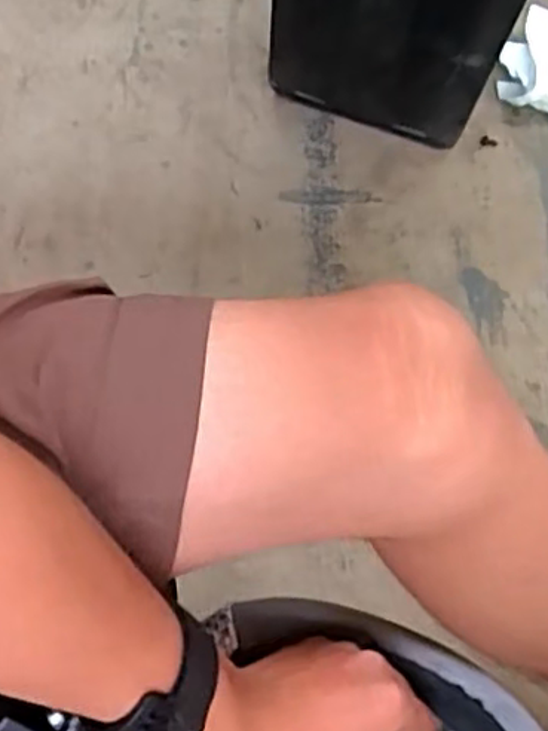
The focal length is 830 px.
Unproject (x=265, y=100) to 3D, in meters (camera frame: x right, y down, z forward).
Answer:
(-0.009, -0.262, 0.798)

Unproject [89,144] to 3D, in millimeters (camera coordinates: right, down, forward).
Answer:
(-176, -211, 775)

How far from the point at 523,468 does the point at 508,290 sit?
34.5 centimetres

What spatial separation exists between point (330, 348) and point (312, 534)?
95mm

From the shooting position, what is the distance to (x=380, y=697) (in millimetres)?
426

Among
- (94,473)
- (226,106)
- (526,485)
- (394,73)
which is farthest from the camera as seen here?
(226,106)

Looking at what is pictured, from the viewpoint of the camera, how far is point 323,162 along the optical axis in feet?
2.535

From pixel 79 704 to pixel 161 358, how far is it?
14.5cm

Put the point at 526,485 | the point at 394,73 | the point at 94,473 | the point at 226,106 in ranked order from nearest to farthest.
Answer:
1. the point at 94,473
2. the point at 526,485
3. the point at 394,73
4. the point at 226,106

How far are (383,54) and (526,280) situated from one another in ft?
0.768

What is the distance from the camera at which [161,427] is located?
35.6 cm

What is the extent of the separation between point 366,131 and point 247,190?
0.131 metres

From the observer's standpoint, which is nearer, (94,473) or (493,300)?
(94,473)

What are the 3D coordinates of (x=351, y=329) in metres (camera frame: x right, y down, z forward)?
(0.035, -0.017, 0.374)

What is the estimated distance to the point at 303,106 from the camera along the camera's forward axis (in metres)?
0.798

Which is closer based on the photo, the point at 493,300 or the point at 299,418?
the point at 299,418

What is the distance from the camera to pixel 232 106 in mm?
788

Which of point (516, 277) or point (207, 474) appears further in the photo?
point (516, 277)

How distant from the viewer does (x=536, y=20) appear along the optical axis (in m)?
0.817

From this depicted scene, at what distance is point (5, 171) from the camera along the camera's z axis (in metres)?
0.766

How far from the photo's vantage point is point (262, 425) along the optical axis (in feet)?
1.177

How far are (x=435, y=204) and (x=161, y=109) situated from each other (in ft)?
0.914

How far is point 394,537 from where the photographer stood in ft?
1.372
